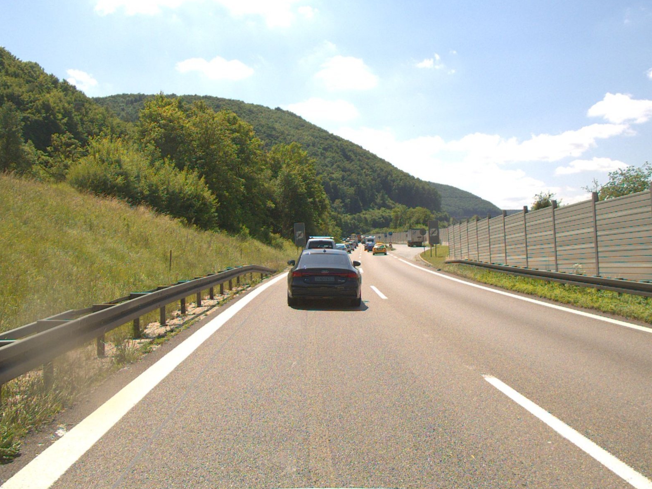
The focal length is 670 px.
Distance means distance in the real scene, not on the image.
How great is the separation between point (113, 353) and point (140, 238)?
805 inches

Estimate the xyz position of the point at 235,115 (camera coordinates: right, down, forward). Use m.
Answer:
(-10.31, -14.00, 75.91)

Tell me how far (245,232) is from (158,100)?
1709 centimetres

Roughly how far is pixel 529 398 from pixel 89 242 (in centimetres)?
1858

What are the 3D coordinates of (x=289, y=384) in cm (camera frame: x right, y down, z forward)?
(-41, 149, 747)

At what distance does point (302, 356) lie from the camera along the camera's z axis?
9.20 meters

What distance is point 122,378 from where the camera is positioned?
24.9 ft

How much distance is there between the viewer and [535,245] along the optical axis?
29.4m

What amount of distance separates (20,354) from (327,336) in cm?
635

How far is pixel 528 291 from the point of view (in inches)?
863

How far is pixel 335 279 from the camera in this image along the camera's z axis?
1607 centimetres

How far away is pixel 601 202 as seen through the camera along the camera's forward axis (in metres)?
22.2

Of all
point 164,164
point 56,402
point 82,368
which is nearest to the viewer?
point 56,402

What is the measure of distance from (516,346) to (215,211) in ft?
174

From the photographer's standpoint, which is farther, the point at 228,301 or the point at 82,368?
the point at 228,301

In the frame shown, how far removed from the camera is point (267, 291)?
2172 cm

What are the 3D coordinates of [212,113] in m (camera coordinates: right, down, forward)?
(-11.12, -12.19, 64.92)

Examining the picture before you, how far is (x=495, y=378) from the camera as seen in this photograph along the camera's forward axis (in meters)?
7.93

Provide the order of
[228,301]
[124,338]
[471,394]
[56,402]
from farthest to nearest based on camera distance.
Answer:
[228,301] → [124,338] → [471,394] → [56,402]

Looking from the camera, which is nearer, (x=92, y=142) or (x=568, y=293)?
(x=568, y=293)

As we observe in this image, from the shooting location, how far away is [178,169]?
63723 mm

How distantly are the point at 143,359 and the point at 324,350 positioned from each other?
2587mm
